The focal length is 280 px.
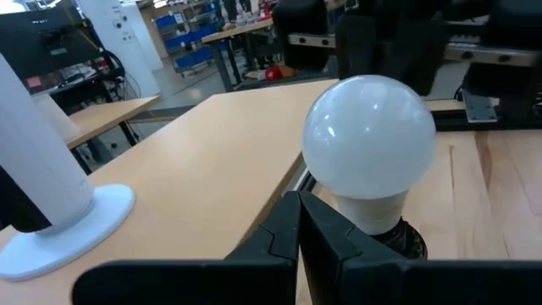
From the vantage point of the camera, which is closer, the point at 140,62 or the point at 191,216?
the point at 191,216

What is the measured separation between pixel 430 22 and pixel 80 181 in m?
0.713

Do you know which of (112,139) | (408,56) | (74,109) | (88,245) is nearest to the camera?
(408,56)

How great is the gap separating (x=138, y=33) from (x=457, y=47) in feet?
18.398

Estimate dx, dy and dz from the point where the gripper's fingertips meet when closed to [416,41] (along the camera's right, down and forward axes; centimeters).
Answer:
(8.0, -9.1, 6.3)

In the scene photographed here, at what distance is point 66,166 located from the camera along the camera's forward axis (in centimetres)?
58.9

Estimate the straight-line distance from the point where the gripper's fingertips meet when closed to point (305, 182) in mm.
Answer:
442

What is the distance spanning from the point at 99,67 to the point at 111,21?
2.761 metres

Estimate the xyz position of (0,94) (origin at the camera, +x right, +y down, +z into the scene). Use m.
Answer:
(-0.488, -0.108, 0.487)

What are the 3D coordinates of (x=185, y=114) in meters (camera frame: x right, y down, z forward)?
(-0.390, -0.179, 1.221)

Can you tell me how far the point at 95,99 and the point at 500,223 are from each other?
265.8 centimetres

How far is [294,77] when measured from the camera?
99.15 inches

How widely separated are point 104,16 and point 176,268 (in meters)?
5.324

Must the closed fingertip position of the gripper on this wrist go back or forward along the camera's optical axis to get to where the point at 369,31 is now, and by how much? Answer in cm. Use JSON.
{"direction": "forward", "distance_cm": 7.7}

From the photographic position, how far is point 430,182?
47.0 centimetres

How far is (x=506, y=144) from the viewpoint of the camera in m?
0.501

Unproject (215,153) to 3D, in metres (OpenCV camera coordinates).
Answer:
(-0.166, -0.003, 0.789)

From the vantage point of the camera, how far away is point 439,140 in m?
0.568

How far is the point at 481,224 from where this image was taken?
374 millimetres

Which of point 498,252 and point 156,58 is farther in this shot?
point 156,58

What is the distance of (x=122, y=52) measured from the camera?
14.548ft

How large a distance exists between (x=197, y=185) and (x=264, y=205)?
214 millimetres

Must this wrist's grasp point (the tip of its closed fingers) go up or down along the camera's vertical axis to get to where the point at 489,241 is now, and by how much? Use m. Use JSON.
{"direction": "down", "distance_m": 0.092}

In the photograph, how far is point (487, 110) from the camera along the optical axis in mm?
582

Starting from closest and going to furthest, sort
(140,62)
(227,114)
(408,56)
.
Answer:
(408,56), (227,114), (140,62)

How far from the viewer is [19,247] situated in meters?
0.593

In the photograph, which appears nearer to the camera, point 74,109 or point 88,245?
point 88,245
